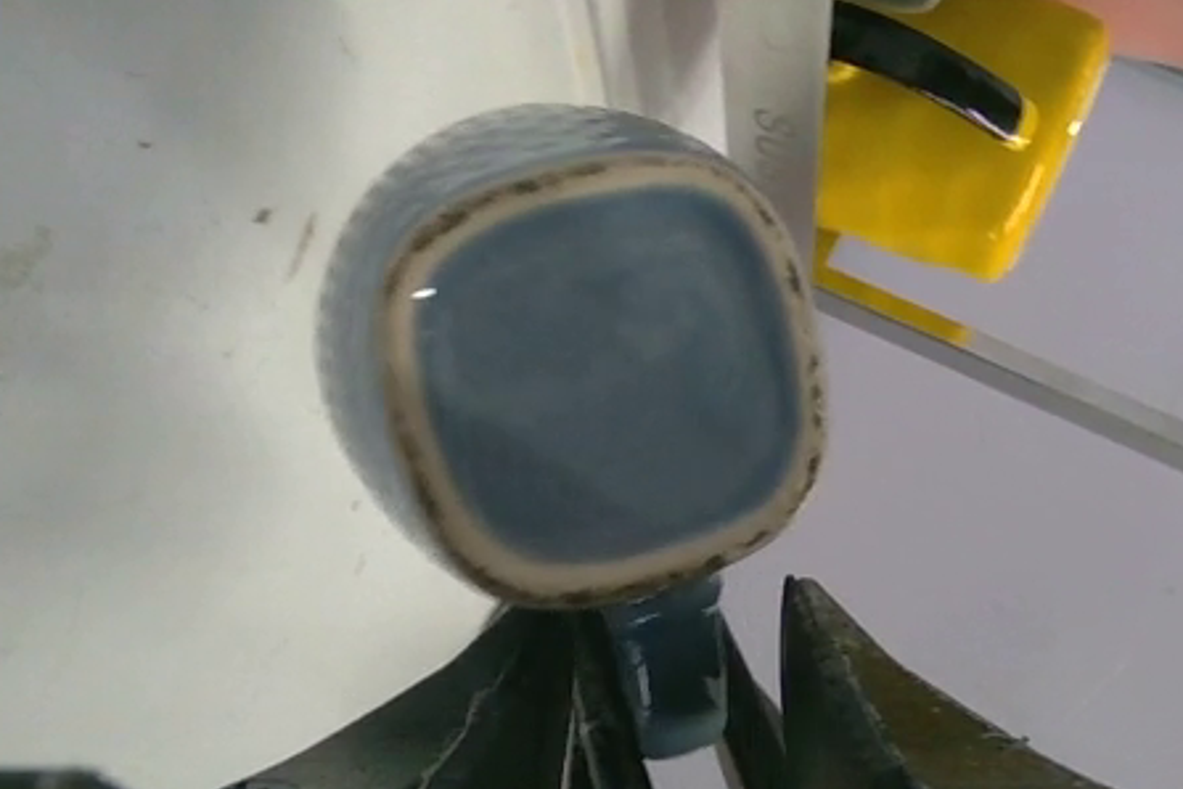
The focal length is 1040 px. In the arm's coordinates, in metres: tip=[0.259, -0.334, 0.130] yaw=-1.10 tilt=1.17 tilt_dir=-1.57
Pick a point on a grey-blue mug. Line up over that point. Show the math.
Grey-blue mug: pixel (570, 358)
Spot straight below the gripper: (64, 295)
Gap right in the image ~ 0.005 m
Gap up in the image ~ 0.066 m, after correcting for the viewing angle (in raw pixels, the point is below the landing spot)
Image right, in the arm's axes = (cos(yaw), sin(yaw)) = (cos(-1.10), sin(-1.10)) = (0.454, -0.891)
Image up, in the arm's axes = (-sin(yaw), cos(yaw)) = (0.891, 0.454)
Move = gap right * image right + gap up * image up = 0.005 * (0.454, -0.891) + 0.066 * (0.891, 0.454) = (0.061, 0.026) m
Goal = tip + move = (0.259, -0.334) + (0.061, 0.026) = (0.320, -0.308) m
Distance to move = sqrt(0.061**2 + 0.026**2) = 0.066 m
Lined up to begin with (within 0.02 m)? 0.066 >= 0.02, so no
